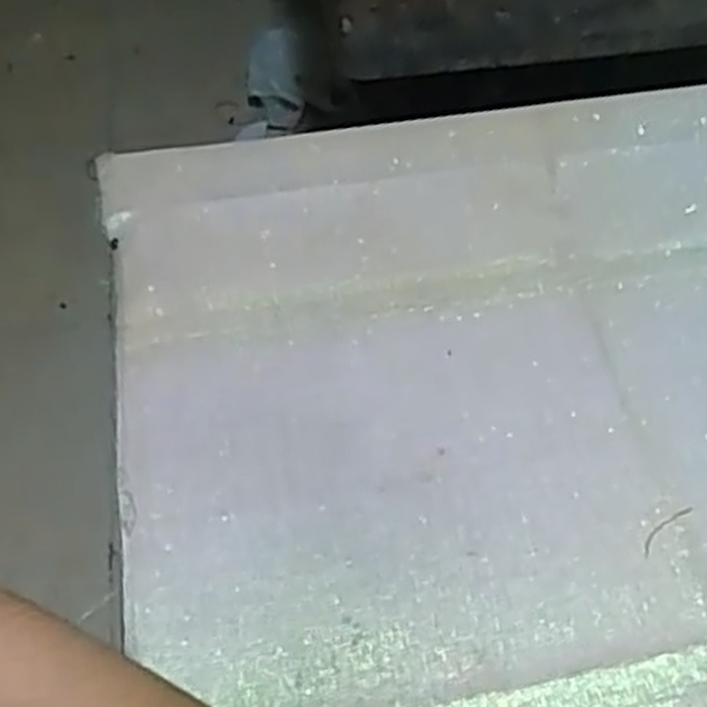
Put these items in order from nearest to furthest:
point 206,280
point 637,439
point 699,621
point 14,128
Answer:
point 699,621
point 637,439
point 206,280
point 14,128

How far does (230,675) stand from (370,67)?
19.33 inches

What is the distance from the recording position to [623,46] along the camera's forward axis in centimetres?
75.9

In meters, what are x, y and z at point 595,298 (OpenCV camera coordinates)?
(0.167, -0.038, 0.632)

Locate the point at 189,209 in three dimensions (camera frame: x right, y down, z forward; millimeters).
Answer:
(-117, -103, 678)

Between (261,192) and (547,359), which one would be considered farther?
(261,192)

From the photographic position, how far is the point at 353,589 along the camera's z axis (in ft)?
1.755

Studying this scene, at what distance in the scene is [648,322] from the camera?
0.619 m

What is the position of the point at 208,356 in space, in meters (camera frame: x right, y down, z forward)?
(-0.096, 0.002, 0.625)

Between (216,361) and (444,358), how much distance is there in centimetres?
15.1

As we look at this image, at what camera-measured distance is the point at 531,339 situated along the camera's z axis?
2.032 ft

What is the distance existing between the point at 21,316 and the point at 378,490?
1.144 m

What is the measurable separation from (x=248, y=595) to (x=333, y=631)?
53mm

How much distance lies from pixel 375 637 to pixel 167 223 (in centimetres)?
32.8

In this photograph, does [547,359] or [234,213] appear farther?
[234,213]

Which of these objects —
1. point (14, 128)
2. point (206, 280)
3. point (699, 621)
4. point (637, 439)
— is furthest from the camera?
point (14, 128)

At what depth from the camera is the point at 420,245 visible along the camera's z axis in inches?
25.79

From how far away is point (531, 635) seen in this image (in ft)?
1.673

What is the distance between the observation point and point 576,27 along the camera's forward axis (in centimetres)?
77.0

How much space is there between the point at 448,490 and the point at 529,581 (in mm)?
74

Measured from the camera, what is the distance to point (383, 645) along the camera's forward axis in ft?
1.694

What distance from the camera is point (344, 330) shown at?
63.2 centimetres

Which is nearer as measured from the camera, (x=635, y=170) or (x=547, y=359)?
(x=547, y=359)
